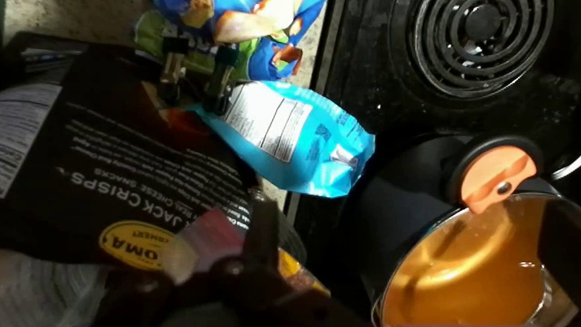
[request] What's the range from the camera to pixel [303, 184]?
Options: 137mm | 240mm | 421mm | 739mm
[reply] 421mm
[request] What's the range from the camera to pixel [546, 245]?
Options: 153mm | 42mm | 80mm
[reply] 153mm
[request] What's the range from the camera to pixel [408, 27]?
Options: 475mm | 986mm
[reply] 475mm
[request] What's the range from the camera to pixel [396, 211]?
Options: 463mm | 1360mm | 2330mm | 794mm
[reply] 463mm
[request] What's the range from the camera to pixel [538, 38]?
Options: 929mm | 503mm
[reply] 503mm
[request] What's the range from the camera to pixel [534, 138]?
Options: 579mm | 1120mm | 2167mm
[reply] 579mm
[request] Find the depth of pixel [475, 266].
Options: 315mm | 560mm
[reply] 560mm
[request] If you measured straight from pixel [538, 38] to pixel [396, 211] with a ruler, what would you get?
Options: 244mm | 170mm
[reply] 244mm
